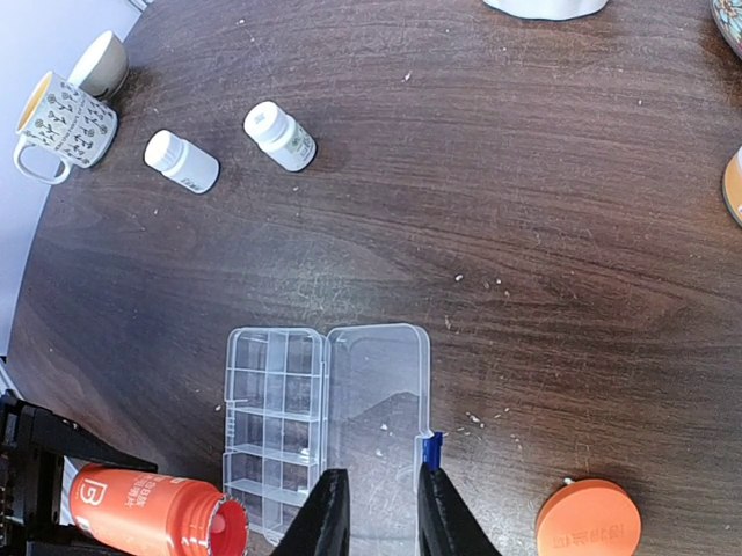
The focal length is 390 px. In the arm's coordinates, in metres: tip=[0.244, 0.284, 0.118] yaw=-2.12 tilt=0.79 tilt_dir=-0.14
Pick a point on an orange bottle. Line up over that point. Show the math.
Orange bottle: at (143, 514)
Spot straight below the gripper: (460, 437)
Offset right in the image ≈ -0.135 m
Offset up in the image ≈ -0.044 m
Image right, in the arm's axes = (cos(yaw), sin(yaw)) = (cos(-2.12), sin(-2.12)) = (-0.522, -0.853)
Image up, in the arm's axes = (-sin(yaw), cos(yaw)) = (0.853, -0.522)
Move = offset right · image right + offset up · image up = -0.135 · (-0.522, -0.853) + (-0.044) · (0.853, -0.522) = (0.033, 0.138) m
New position = tip + move = (0.244, 0.284) + (0.033, 0.138) = (0.277, 0.422) m
Length of the move = √(0.033² + 0.138²) = 0.142 m
Lined up already (within 0.02 m)? 0.142 ≥ 0.02, so no
